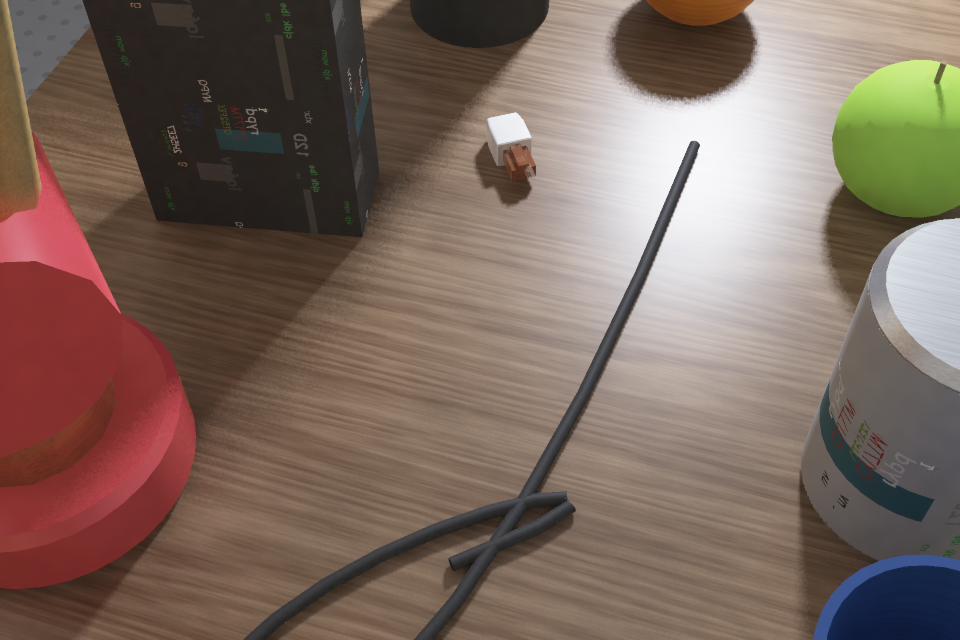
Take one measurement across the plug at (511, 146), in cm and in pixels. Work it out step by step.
Real size: about 1.9 cm
Opposite edges: (491, 151), (531, 143)
Size in pixels = sqrt((531 - 491)^2 + (151 - 143)^2) = 41 px
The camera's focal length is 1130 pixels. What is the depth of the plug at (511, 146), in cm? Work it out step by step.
Distance = focal length * real size / size in pixels = 1130 * 1.9 / 41 = 52.4 cm
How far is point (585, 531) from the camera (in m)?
0.417
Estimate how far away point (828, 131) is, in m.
0.552
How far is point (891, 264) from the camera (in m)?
0.351
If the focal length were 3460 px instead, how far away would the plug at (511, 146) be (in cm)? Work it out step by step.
Distance = focal length * real size / size in pixels = 3460 * 1.9 / 41 = 160.3 cm
